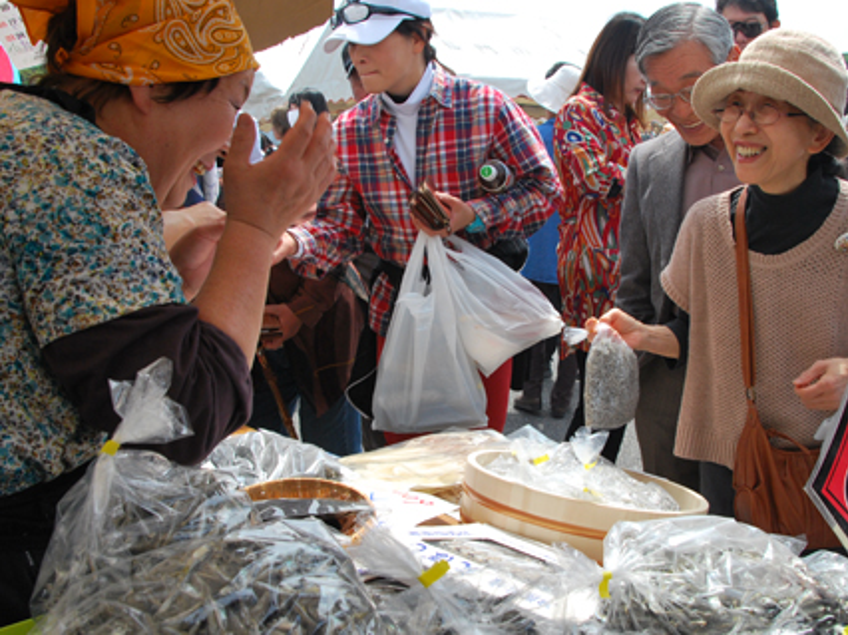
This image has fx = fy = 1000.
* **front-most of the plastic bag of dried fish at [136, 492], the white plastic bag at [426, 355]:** The plastic bag of dried fish
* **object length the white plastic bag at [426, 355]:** 1.5 feet
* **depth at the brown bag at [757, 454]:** 5.6 feet
